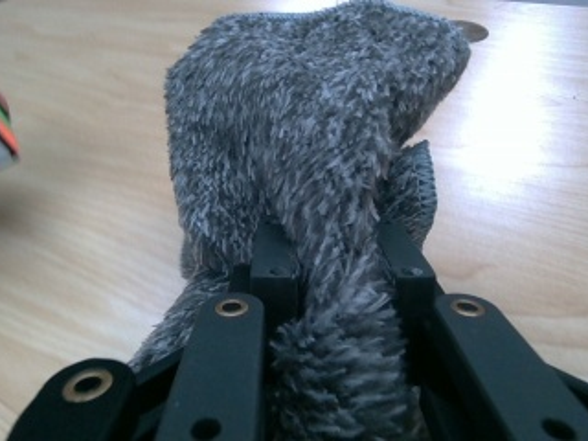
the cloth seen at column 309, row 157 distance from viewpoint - 8.5cm
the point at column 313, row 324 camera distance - 7.2cm
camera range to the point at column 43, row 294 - 19.4cm
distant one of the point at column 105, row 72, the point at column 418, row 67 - the point at column 105, row 72
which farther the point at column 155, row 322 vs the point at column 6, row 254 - the point at column 6, row 254
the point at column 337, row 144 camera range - 8.5cm
